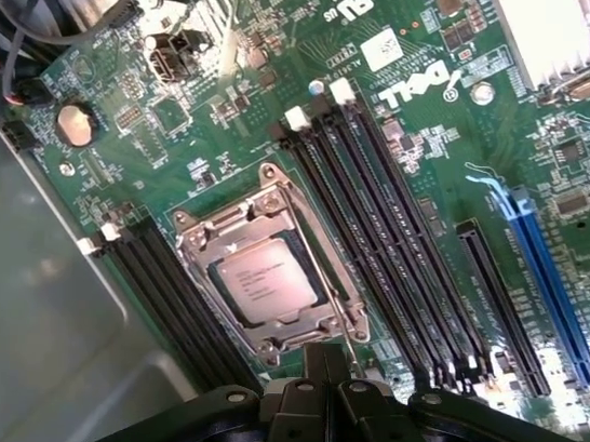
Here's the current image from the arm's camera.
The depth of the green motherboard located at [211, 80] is 188 mm.
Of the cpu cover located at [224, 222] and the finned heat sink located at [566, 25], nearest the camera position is the finned heat sink.
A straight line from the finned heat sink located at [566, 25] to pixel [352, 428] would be 141 mm long.
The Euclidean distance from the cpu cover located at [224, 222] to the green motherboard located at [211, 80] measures 65 mm.
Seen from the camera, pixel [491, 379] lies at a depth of 189 mm.
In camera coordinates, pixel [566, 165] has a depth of 164 mm.
